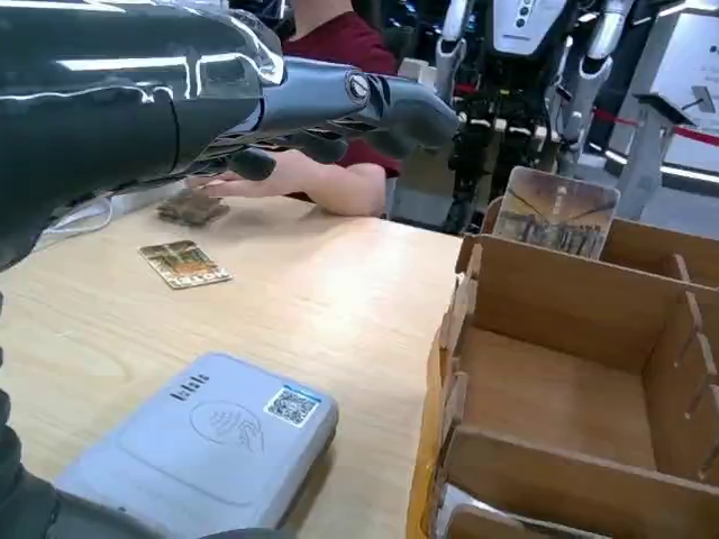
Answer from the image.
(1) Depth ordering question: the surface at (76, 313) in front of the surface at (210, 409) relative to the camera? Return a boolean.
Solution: False
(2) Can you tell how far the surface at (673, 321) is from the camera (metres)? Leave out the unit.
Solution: 0.232
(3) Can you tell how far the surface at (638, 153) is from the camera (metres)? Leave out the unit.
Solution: 2.877
